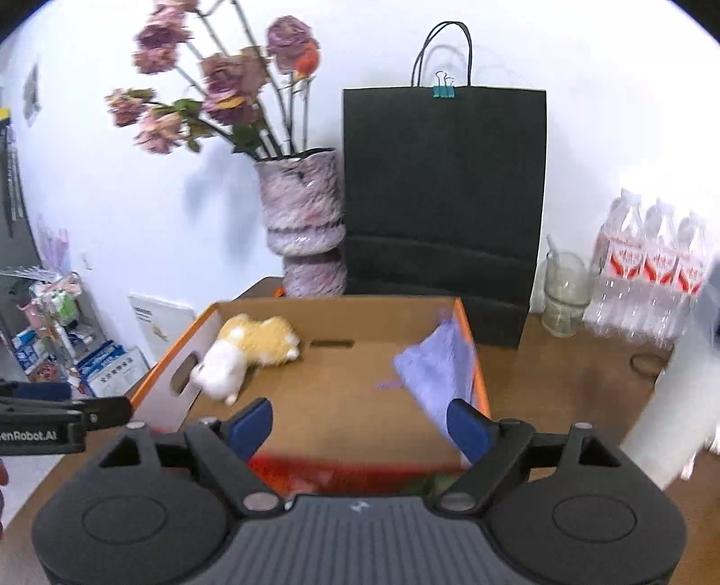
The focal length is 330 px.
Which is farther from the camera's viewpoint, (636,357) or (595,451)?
(636,357)

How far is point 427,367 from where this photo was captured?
367 millimetres

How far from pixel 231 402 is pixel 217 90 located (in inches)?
14.10

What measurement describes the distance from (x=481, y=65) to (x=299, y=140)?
0.278 meters

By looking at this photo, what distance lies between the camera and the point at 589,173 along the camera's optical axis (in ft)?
1.149

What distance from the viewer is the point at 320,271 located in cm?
50.8

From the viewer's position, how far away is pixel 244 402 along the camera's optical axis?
1.188 ft

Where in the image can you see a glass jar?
[564,302]

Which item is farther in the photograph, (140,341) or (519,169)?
(140,341)

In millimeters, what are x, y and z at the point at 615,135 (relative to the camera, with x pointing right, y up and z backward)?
(345, 256, -299)

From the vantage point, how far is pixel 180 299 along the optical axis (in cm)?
89.8

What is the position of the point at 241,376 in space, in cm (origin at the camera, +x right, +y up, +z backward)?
(-13.8, -6.1, -36.8)

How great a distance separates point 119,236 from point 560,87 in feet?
4.006

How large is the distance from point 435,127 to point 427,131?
11mm

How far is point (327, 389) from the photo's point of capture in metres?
0.375

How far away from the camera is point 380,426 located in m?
0.325

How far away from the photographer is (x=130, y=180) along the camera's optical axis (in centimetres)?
72.6

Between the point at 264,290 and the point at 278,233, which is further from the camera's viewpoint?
the point at 264,290
